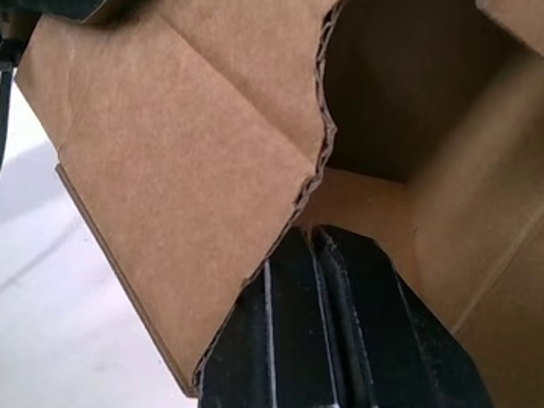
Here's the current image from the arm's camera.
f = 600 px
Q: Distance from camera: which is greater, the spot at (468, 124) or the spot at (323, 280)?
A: the spot at (468, 124)
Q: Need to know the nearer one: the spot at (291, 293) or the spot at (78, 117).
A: the spot at (291, 293)
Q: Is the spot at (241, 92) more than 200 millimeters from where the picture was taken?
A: no
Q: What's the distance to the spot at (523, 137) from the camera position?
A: 103 millimeters
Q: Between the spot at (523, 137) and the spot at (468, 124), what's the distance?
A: 21 millimeters
